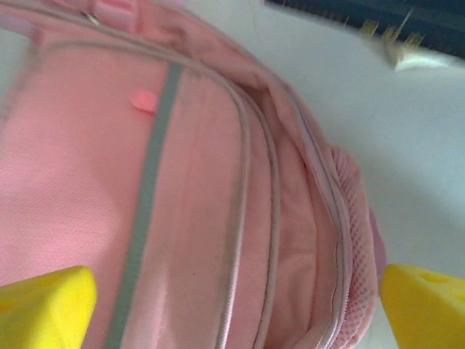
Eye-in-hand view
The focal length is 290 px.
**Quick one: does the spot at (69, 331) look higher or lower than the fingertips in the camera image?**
Lower

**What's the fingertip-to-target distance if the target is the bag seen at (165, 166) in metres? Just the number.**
0.090

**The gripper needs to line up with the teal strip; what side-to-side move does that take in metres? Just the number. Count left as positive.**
0.051

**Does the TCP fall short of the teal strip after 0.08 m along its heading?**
Nope

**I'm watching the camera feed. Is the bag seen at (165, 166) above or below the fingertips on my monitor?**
Above

